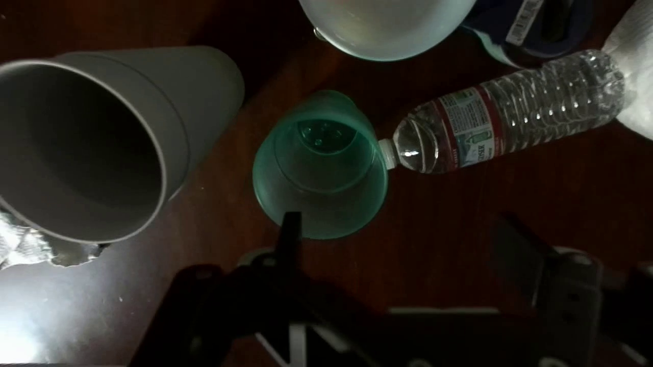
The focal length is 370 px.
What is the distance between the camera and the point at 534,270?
132 millimetres

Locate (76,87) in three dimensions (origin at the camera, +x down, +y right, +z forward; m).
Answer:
(-0.057, -0.144, 0.214)

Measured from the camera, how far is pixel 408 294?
0.459 m

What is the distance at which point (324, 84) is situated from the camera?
13.76 inches

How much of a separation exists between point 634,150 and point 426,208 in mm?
209

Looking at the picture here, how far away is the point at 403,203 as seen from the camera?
404 mm

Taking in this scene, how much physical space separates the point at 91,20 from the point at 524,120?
0.378 m

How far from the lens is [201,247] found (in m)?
0.435

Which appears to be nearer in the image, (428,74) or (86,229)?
(86,229)

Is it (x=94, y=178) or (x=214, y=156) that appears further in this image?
(x=214, y=156)

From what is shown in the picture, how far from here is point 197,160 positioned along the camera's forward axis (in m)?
0.224

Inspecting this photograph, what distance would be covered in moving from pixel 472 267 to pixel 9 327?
0.605 metres

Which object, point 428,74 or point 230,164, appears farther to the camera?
point 230,164

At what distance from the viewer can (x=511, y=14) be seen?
271mm

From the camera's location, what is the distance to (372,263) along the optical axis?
44.0 centimetres

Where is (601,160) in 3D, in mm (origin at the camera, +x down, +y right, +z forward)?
(-26, 273, 376)

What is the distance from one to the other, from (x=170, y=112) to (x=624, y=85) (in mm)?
327

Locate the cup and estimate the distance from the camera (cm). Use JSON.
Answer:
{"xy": [321, 199], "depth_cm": 28.0}
